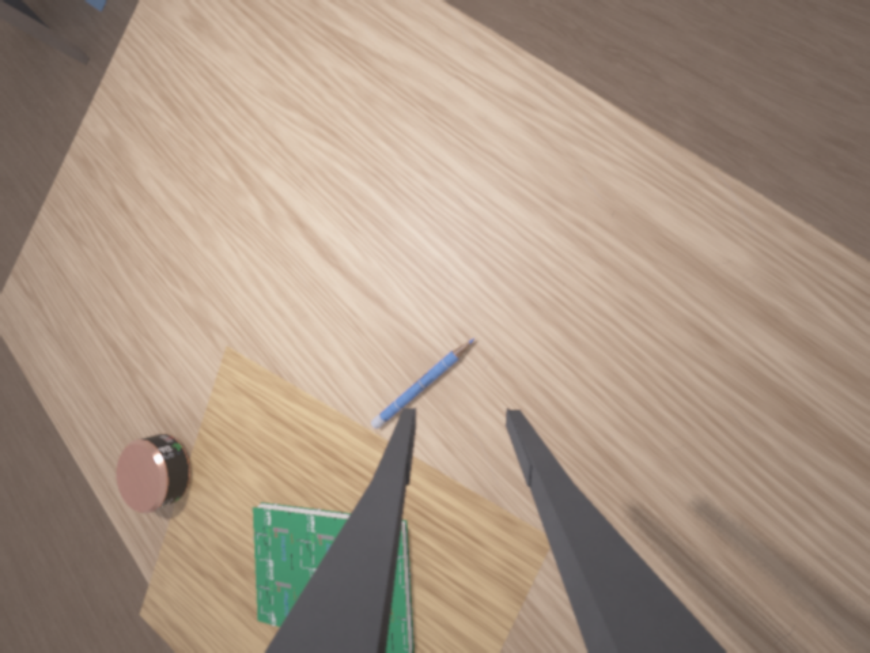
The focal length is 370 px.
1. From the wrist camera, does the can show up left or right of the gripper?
Left
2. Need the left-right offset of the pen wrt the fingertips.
26mm to the left
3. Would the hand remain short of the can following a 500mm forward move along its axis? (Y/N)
N
